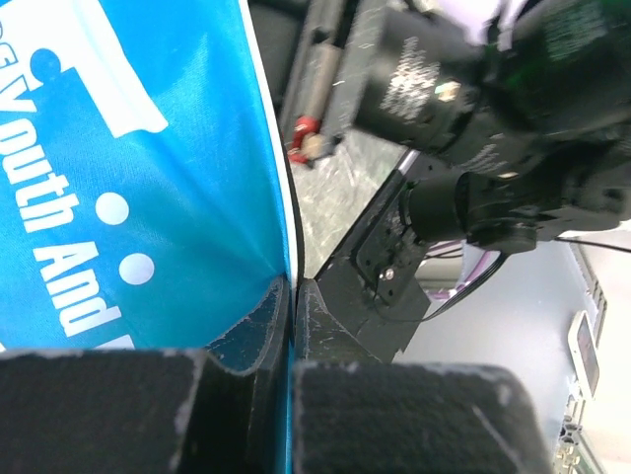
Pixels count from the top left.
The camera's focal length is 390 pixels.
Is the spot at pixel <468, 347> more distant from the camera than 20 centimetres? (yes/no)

yes

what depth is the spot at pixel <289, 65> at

about 15.3 centimetres

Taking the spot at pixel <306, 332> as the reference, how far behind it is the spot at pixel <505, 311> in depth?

about 41.1 centimetres

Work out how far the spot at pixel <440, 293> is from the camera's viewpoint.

about 41.4 centimetres

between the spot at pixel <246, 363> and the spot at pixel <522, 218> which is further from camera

the spot at pixel <522, 218>

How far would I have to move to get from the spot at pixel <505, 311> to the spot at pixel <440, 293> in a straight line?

about 15.0 centimetres

